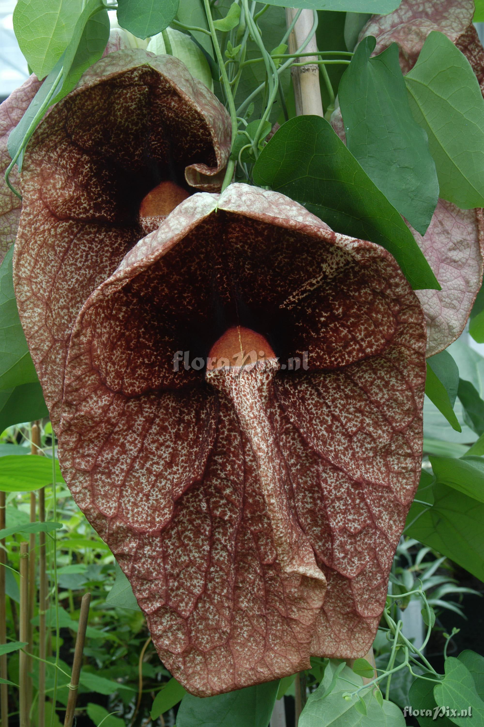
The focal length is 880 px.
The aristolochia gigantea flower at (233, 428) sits 48.7cm from the camera.
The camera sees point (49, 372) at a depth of 47.7cm.
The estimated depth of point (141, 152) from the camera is 53.1cm.
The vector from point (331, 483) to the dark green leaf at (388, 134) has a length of 20.0cm.
